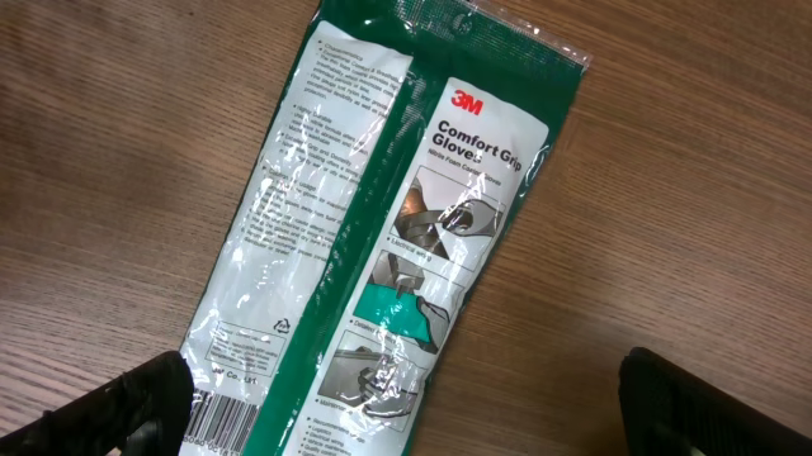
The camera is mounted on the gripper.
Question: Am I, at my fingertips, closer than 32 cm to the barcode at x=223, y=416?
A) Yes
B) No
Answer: A)

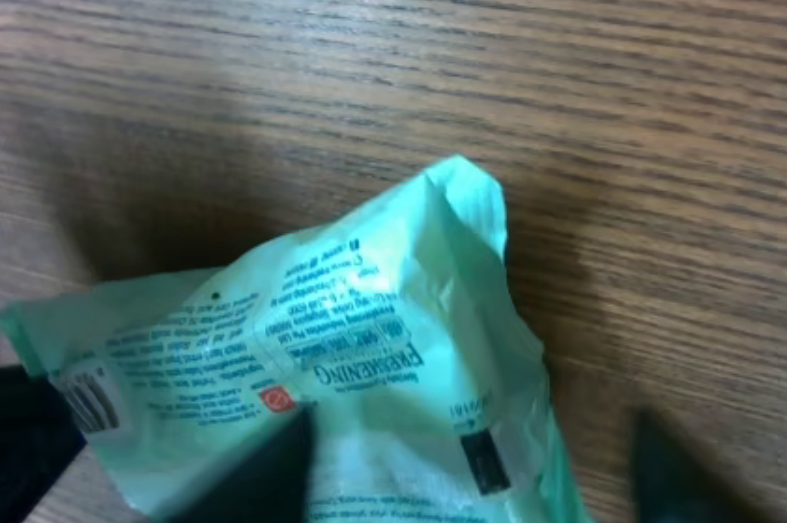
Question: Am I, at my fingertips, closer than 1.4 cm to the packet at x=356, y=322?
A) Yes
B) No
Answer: B)

